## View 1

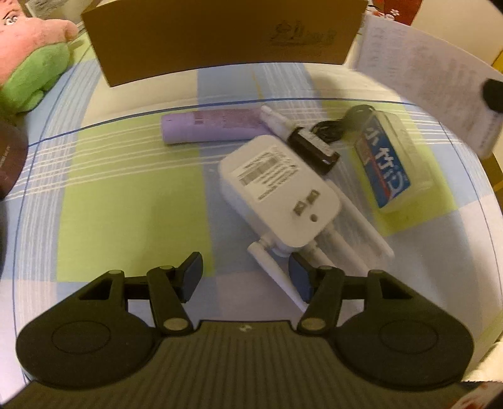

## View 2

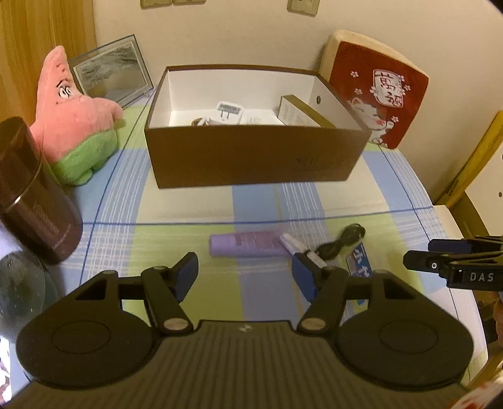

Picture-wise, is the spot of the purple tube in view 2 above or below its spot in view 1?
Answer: below
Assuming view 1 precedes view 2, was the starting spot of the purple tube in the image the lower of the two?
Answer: no
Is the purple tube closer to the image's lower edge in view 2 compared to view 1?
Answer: yes
